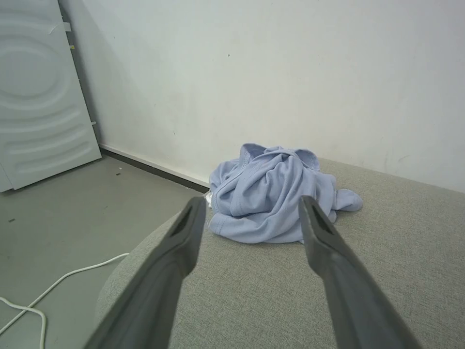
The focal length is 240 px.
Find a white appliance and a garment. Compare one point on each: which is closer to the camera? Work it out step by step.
White appliance: at (20, 91), depth ≈ 99.7 cm
Garment: at (271, 196), depth ≈ 31.7 cm
Comparison: 31.7 < 99.7
Answer: garment
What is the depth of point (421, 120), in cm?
56.2
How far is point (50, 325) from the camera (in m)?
0.610
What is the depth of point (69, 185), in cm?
120.6
